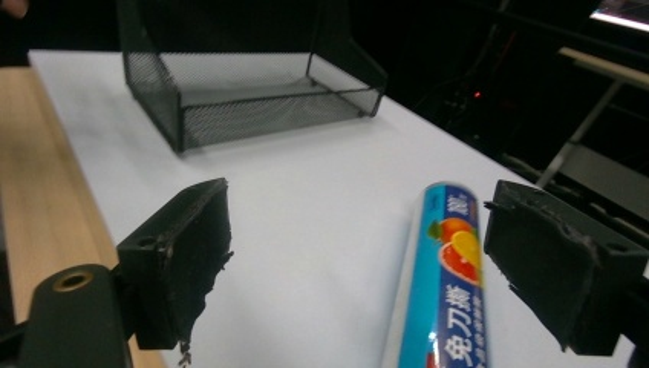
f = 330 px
> What depth does the camera see point [446, 167] at? In inches, please.
18.2 inches
> What distance separates the roll at pixel [447, 292] from the camera? In inches, please.
8.0 inches
> What's the camera depth reading for point [276, 28]? In inches, please.
21.1 inches
> camera to point [175, 152] distance pls
In inches, please.
13.5 inches
> What's the camera's distance to point [362, 123]? In inches, please.
20.1 inches
> Please determine how far apart the roll at pixel [447, 292] and point [446, 167] are. In inches, please.
11.4 inches
